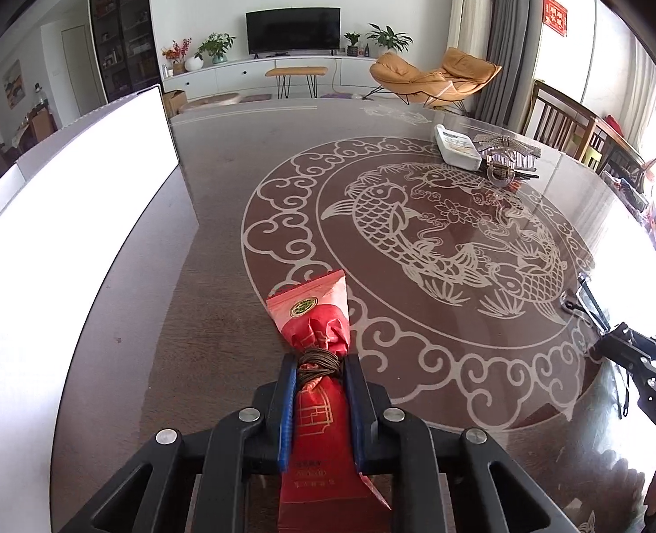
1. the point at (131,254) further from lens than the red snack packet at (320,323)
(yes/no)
yes
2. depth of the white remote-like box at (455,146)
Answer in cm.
28.7 centimetres
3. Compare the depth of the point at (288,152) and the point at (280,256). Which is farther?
the point at (288,152)
